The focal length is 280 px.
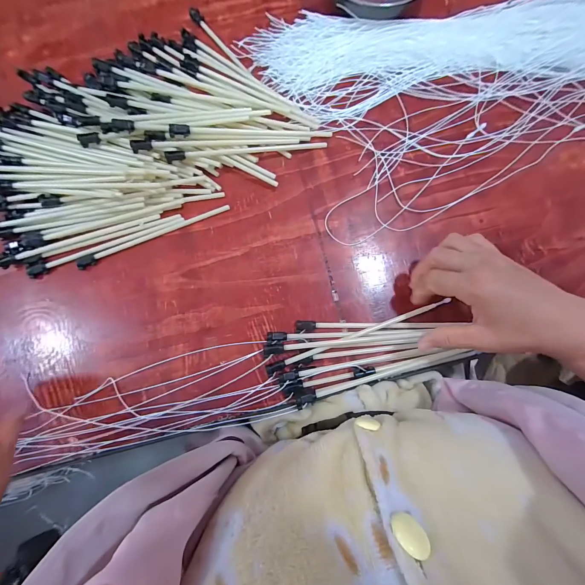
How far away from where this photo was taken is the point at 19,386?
0.34 m

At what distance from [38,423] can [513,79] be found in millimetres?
723

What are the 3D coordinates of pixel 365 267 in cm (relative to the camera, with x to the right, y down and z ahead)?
(8.9, -3.1, 34.9)

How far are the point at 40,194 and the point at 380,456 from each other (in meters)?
0.46

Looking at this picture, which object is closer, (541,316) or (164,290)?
(541,316)

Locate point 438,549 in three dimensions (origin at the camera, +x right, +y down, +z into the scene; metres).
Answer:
(0.078, 0.138, 0.152)

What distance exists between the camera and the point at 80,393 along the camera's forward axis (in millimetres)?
337

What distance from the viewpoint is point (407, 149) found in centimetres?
36.9

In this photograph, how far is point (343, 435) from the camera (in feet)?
0.74

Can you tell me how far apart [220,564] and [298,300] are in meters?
0.24

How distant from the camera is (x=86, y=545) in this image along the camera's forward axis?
6.45 inches

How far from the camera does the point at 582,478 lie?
0.488ft

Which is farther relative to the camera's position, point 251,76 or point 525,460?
point 251,76

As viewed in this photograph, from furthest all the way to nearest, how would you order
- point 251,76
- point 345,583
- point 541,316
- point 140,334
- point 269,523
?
point 251,76, point 140,334, point 541,316, point 269,523, point 345,583

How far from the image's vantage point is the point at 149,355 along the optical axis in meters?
0.34

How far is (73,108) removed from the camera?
33.8 cm

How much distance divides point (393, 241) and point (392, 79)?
222 millimetres

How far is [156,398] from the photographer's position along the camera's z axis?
337 millimetres

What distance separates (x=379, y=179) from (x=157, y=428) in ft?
1.33

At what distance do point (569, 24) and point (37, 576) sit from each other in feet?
2.38

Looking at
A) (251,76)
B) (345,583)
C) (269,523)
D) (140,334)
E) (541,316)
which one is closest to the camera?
(345,583)

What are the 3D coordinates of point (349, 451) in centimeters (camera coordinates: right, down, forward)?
(4.2, 11.7, 20.9)

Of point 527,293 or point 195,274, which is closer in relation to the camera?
point 527,293
